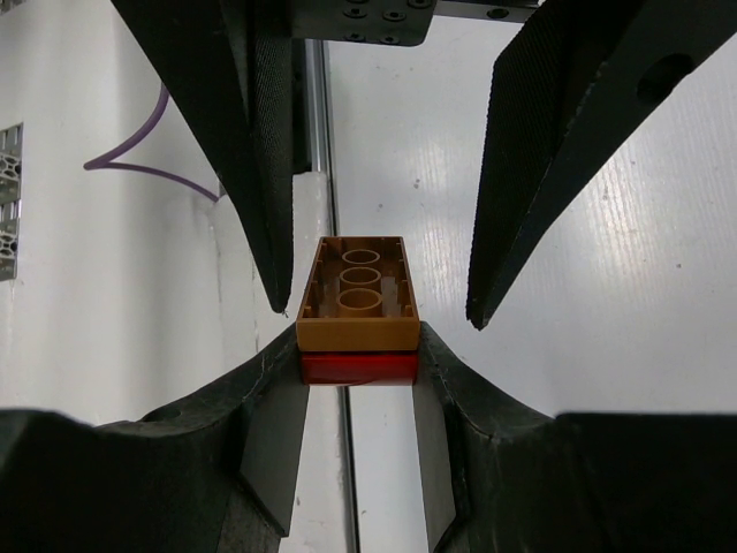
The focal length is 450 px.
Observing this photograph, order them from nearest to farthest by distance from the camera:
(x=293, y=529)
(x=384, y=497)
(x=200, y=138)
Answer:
(x=200, y=138) → (x=384, y=497) → (x=293, y=529)

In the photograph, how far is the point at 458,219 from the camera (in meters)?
0.406

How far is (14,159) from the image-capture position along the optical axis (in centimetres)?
67.5

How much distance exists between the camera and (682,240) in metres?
0.338

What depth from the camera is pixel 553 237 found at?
0.373m

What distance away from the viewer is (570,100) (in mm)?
82

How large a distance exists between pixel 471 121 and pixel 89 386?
55.1 cm

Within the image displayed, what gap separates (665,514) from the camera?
1.18 inches

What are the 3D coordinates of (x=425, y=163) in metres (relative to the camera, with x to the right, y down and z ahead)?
(0.045, -0.104, 0.425)

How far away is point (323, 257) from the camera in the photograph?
0.159 meters

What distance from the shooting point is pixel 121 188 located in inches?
23.13

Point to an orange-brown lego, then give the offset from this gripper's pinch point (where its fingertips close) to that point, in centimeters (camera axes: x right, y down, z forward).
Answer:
(358, 294), offset (0.0, -1.3, -1.7)

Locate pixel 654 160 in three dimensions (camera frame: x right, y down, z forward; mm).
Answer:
(217, -89, 351)

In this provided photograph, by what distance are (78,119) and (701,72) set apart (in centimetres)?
73.8

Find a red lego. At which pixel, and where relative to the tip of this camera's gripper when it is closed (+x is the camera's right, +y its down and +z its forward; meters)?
[358, 366], offset (0.000, 0.006, -0.029)

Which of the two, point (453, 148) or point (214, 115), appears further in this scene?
point (453, 148)

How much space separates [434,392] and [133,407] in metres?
0.555

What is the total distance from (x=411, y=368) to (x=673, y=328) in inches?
11.76

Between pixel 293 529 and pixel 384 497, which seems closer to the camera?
pixel 384 497
